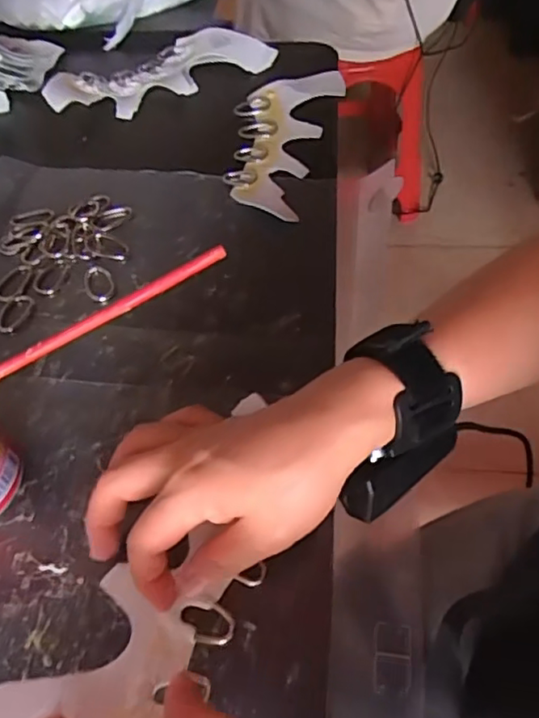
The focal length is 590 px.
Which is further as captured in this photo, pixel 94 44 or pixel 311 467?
pixel 94 44

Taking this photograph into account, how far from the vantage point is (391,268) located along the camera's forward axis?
145.3 cm

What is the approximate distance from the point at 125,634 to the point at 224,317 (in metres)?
0.20

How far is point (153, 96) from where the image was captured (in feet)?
1.84

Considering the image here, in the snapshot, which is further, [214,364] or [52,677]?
[214,364]

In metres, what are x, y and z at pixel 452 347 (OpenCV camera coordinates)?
(0.086, -0.005, 0.277)

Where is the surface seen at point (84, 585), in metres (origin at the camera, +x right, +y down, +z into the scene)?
(-0.093, 0.114, 0.299)

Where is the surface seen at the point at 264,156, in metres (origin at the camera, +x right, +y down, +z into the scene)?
(-0.004, -0.170, 0.497)

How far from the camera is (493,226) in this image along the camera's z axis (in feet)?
5.01

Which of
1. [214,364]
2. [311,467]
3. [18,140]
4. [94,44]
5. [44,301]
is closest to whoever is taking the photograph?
[311,467]

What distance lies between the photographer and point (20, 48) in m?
0.60

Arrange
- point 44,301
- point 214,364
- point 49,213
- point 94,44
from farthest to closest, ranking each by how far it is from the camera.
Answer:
point 94,44
point 49,213
point 44,301
point 214,364

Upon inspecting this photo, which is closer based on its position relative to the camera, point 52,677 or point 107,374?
point 52,677

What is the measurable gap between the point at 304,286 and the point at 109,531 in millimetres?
206

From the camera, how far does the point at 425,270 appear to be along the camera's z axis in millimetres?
1456

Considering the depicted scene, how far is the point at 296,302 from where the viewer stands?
15.81 inches

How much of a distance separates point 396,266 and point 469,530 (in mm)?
1070

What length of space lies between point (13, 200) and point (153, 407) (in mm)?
238

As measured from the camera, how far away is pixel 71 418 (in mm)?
359

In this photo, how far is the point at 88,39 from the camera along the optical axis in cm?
62.3

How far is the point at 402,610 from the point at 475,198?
4.537 feet

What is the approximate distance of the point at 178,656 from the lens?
0.903 ft

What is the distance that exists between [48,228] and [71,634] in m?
0.29
